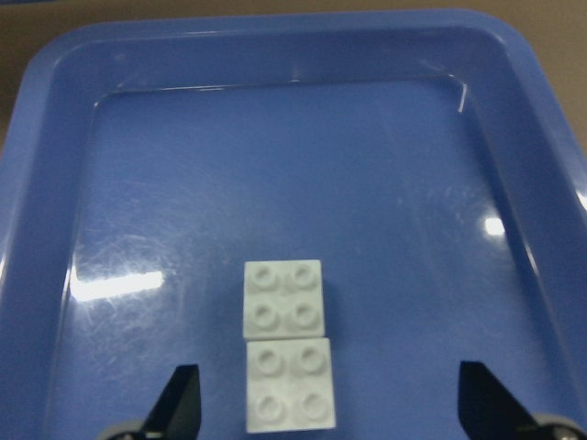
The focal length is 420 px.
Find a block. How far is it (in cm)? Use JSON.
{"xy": [290, 394], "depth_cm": 15.6}
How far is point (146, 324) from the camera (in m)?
0.185
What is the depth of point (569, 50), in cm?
27.3
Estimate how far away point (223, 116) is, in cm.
23.9
